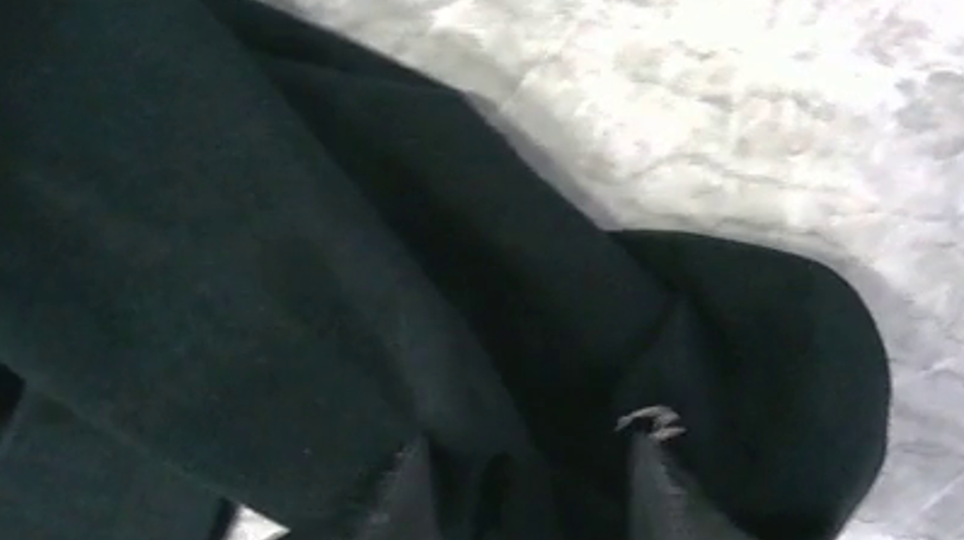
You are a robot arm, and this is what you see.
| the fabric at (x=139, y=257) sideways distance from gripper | 2.5 inches left |
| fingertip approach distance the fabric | 1.1 inches |
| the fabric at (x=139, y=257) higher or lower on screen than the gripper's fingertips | higher |
